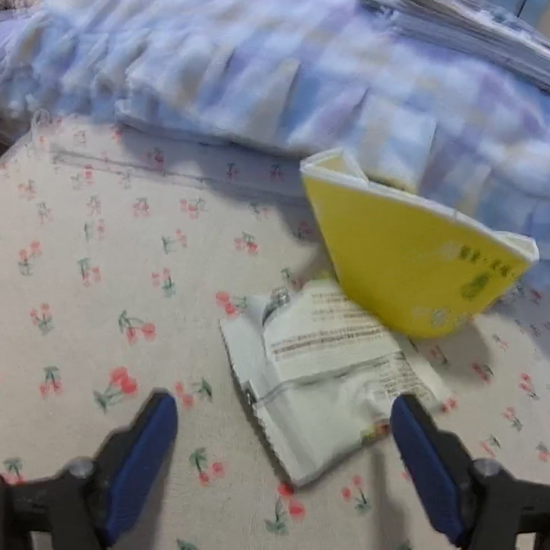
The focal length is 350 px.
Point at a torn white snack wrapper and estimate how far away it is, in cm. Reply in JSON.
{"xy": [318, 369], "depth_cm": 13.2}
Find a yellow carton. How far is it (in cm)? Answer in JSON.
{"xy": [412, 259], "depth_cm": 13.7}
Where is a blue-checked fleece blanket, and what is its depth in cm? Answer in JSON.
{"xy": [265, 53], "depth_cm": 17.4}
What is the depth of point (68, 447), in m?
0.098
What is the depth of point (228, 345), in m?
0.142
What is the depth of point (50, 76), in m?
0.210
